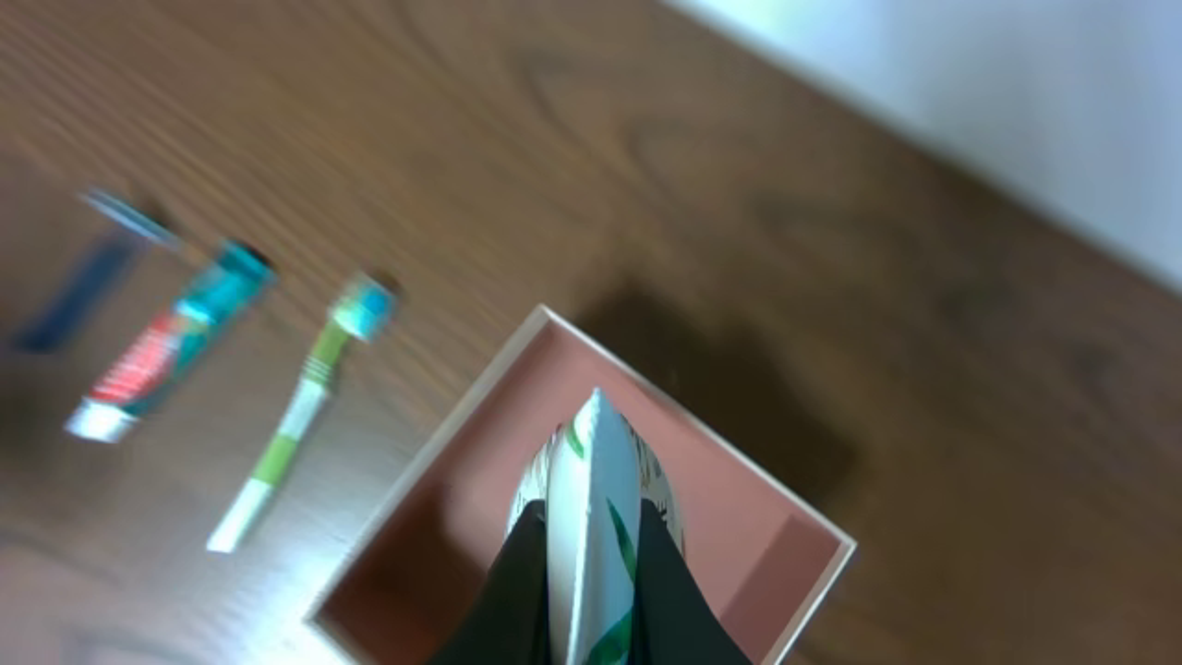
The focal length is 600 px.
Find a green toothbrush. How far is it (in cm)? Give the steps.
Location: (359, 314)
Edges: (207, 547), (378, 285)
Span in the image = sqrt((378 - 207)^2 + (547 - 285)^2) = 313 px
Actual span ≈ 19.4 cm
Distance = focal length * actual span / span in the image = 600 * 19.4 / 313 = 37.2 cm
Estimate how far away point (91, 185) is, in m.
0.405
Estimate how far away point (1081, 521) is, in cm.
37.6
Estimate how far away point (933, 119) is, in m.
0.384
